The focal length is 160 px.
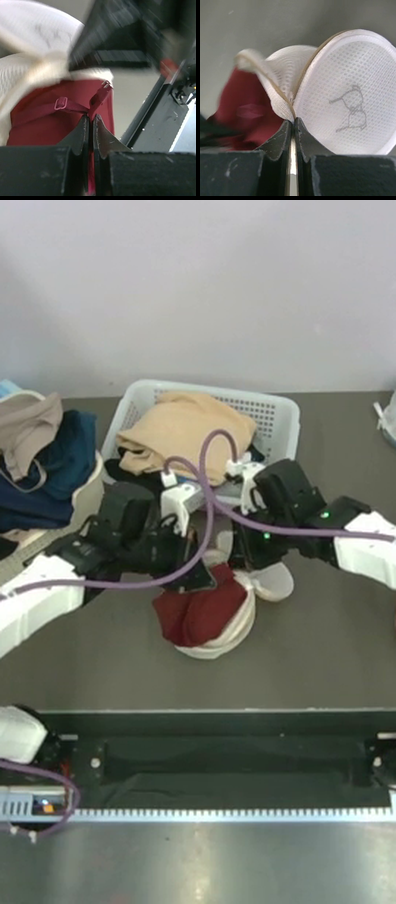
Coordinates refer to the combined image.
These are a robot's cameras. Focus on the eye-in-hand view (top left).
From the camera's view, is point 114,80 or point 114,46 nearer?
point 114,46

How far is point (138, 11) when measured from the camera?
9.0cm

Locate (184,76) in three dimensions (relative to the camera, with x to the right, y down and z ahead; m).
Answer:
(0.241, -0.060, 0.453)

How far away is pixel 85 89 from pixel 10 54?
0.477 feet

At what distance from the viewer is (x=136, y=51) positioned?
12.2 centimetres

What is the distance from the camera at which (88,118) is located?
5.16 inches

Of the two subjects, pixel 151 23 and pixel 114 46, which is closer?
pixel 151 23

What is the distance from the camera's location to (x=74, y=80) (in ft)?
0.534

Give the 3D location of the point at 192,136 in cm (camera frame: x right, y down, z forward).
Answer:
(29.3, 11.9, 50.3)

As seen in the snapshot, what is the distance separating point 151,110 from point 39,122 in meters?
0.319

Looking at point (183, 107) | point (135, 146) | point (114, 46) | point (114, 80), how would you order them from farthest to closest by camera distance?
point (183, 107) → point (135, 146) → point (114, 80) → point (114, 46)

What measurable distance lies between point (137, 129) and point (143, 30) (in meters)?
0.311

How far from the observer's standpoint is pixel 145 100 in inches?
15.48

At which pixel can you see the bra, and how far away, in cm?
(47, 122), 14.6 cm

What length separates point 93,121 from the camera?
0.123 m

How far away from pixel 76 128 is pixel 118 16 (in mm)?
75

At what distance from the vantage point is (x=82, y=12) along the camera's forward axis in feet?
0.954

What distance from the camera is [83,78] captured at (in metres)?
0.165
